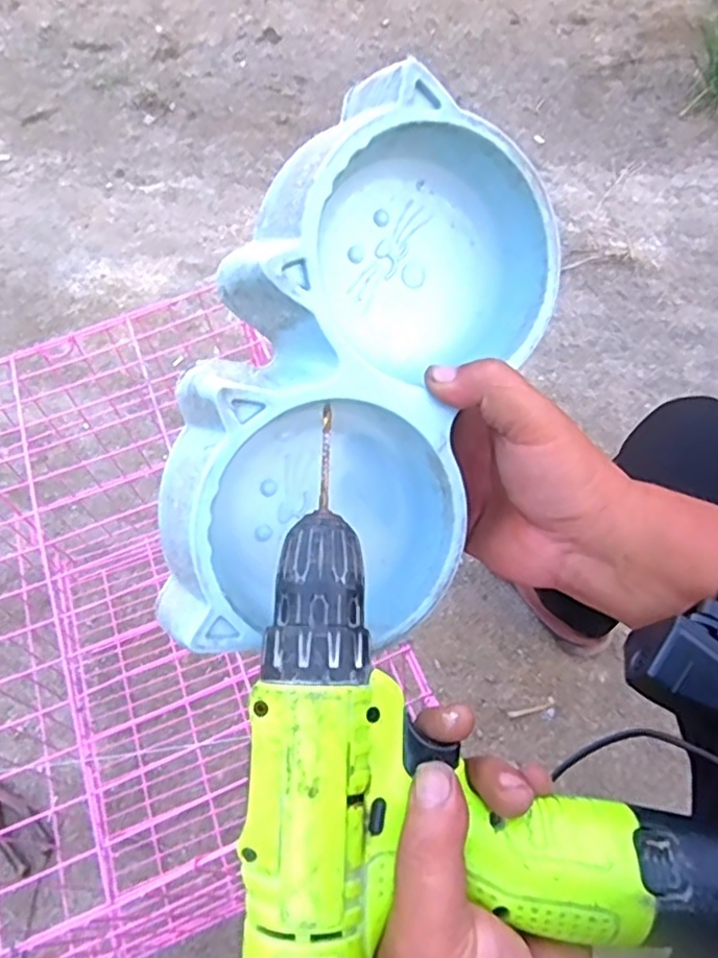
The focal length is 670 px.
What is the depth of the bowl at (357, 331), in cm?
31.6
